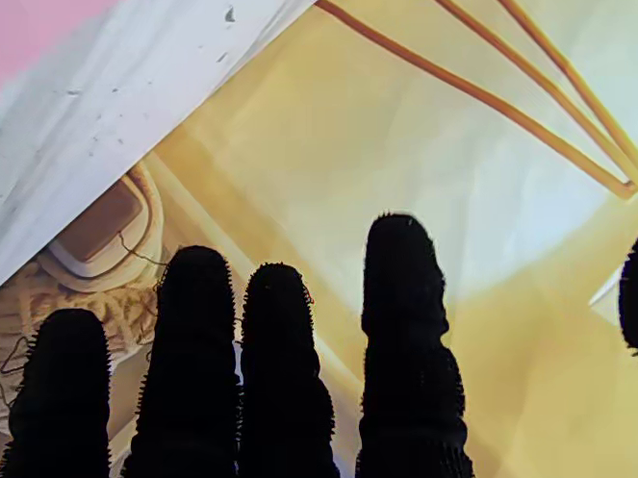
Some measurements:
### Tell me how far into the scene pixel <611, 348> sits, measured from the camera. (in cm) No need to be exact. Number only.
50

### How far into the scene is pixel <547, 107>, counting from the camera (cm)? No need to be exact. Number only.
54

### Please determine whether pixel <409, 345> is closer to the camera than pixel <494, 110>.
yes

